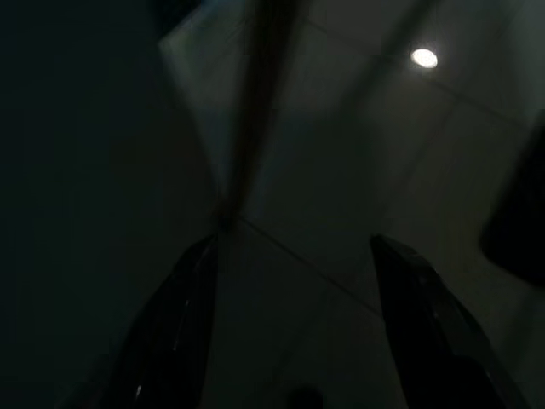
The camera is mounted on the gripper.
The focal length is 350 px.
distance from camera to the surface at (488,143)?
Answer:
approximately 85.1 cm
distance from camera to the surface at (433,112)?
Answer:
approximately 89.1 cm
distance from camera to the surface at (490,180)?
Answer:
approximately 82.1 cm
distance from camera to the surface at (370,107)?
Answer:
approximately 90.8 cm
